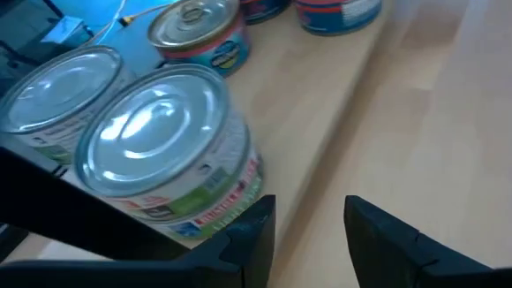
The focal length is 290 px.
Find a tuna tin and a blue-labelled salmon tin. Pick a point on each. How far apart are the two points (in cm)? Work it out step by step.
Tuna tin: at (46, 121), depth ~ 18.1 cm
Blue-labelled salmon tin: at (261, 11), depth ~ 28.1 cm
Difference in the image plane ~ 17.8 cm
Depth difference = 28.1 - 18.1 = 10.0 cm
Total distance = sqrt(difference in the image plane**2 + depth difference**2) = sqrt(17.8**2 + 10.0**2) = 20.4 cm
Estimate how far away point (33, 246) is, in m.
0.258
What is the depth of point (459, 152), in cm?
20.3
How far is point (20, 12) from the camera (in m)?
2.446
